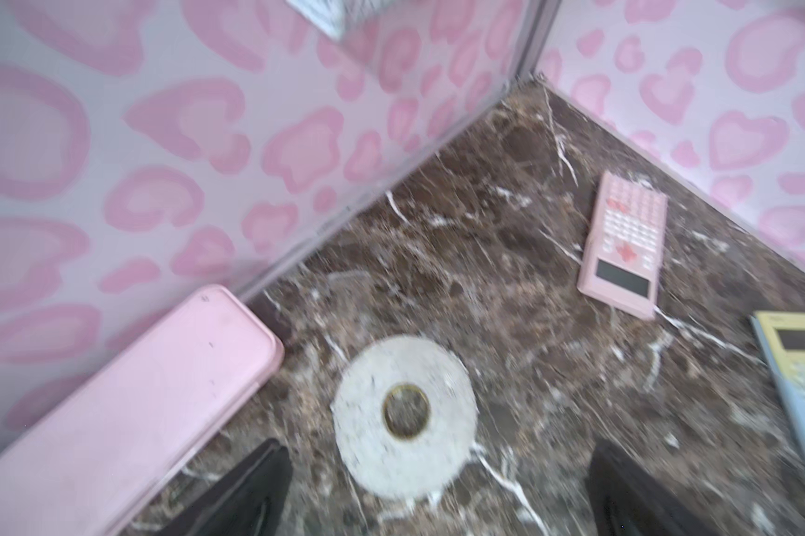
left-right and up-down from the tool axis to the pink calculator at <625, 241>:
Right 20.9 cm, then down 3.6 cm.
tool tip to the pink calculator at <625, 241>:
34.2 cm.
